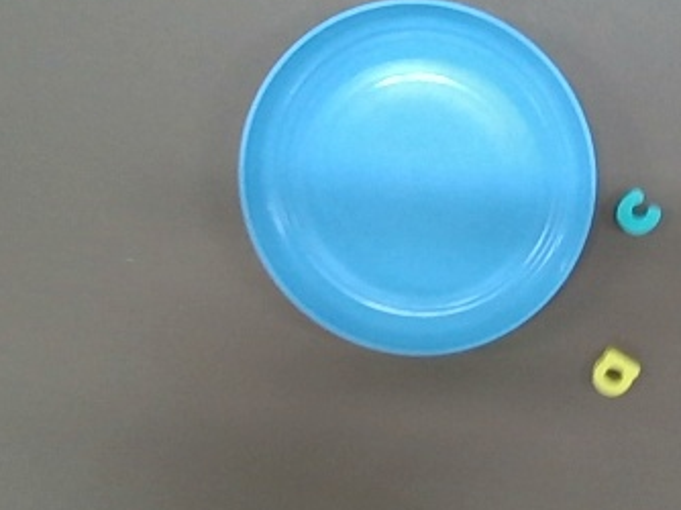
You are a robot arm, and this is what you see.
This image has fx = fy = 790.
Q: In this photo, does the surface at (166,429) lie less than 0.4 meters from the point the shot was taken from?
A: no
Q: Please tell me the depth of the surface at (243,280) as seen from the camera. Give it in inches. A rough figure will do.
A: 20 inches
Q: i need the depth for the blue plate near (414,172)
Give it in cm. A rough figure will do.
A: 46 centimeters
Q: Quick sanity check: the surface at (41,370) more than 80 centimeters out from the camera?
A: no
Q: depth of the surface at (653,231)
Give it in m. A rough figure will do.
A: 0.44 meters
